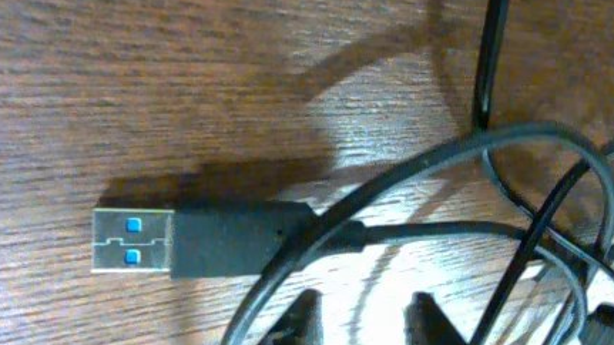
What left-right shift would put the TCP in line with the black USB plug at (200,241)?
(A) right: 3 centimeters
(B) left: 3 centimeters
B
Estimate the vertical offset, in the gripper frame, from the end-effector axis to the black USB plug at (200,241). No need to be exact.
Up: 2 centimeters.
